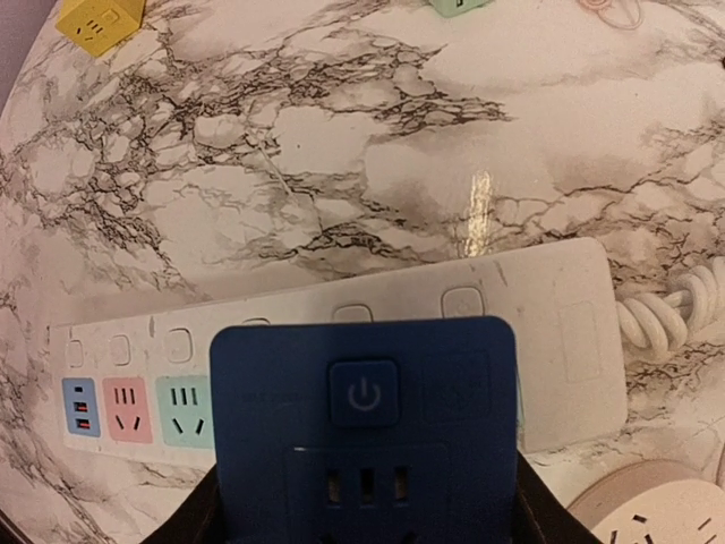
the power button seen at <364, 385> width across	12 mm
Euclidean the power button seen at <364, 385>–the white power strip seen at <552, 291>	99 mm
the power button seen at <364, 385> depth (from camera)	67 mm
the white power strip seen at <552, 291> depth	133 mm
